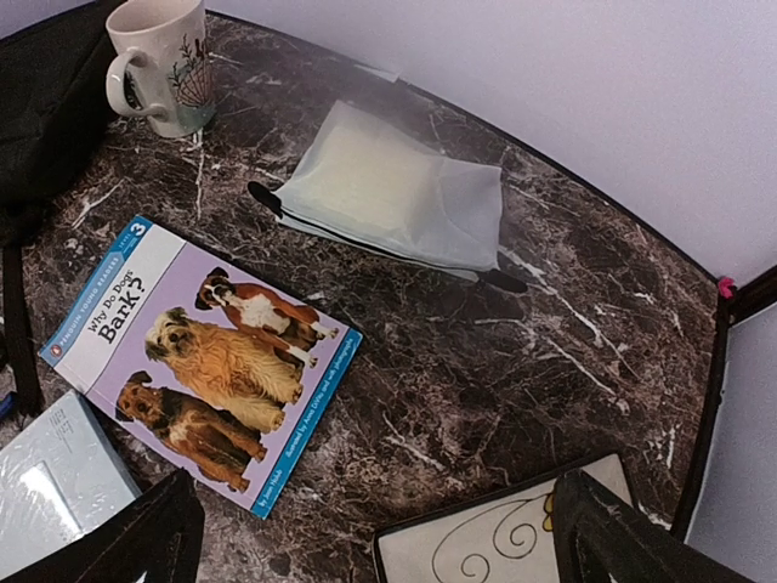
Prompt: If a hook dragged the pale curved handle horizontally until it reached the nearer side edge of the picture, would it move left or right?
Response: left

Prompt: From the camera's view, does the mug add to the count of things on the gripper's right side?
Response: no

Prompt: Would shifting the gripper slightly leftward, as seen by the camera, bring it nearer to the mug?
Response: yes

